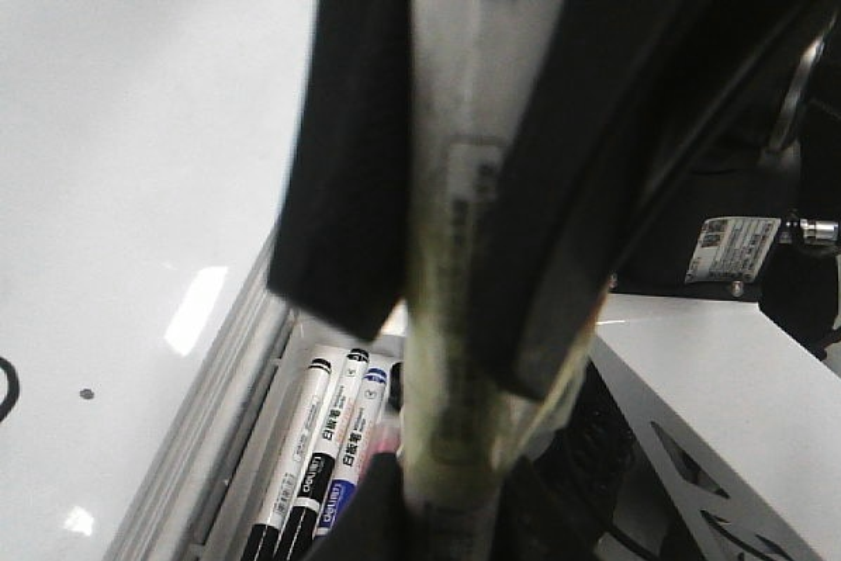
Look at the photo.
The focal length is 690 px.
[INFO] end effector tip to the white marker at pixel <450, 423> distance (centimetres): 3.4
